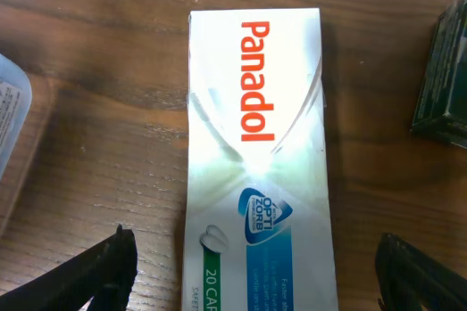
The sideways and vertical offset from the gripper's axis to the white Panadol cardboard box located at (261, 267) is 2 mm to the right and 1 mm down.
